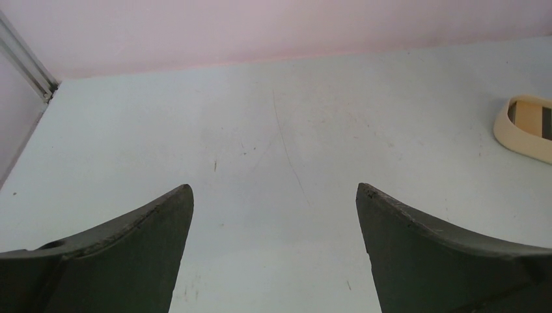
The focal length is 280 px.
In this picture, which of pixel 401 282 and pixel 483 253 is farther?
pixel 401 282

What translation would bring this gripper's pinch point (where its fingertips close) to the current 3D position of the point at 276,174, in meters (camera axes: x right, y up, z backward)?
(0.000, -0.008, -0.275)

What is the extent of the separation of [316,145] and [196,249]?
0.24 m

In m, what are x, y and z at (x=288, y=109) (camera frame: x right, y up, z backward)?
(0.019, 0.088, -0.513)

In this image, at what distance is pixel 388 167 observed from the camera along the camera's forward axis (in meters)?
0.43

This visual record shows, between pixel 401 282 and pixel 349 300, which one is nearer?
pixel 401 282

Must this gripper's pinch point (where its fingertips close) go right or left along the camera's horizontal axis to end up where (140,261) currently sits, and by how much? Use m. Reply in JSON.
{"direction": "left", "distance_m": 0.044}

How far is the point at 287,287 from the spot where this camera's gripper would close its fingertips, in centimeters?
22.0

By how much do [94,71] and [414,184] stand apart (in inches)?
25.61

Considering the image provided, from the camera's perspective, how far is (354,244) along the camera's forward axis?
35.4 cm

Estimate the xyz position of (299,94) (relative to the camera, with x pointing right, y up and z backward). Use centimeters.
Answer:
(4.2, 12.0, -53.7)

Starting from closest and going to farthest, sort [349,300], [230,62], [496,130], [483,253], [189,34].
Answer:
[483,253], [349,300], [496,130], [189,34], [230,62]

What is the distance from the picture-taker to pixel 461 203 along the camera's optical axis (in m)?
0.39

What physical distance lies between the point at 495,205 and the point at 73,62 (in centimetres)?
78.3

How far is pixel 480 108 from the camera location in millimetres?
503

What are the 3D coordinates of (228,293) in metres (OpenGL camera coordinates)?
(-0.057, -0.157, -0.321)

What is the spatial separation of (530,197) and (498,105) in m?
0.20

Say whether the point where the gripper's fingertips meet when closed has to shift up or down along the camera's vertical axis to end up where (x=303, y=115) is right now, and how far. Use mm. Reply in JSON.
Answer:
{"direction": "up", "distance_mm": 92}

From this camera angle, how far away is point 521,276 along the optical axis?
0.162 ft

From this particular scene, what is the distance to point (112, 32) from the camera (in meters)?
0.53

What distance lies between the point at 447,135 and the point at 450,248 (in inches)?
18.40

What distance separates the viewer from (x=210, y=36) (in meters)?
0.56

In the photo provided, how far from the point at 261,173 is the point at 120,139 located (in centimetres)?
25.5

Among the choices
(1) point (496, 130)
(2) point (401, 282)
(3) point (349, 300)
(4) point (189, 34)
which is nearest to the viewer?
(2) point (401, 282)

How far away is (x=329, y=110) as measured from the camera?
509 mm

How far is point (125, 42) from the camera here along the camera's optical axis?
21.46 inches

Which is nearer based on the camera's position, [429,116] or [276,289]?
[276,289]
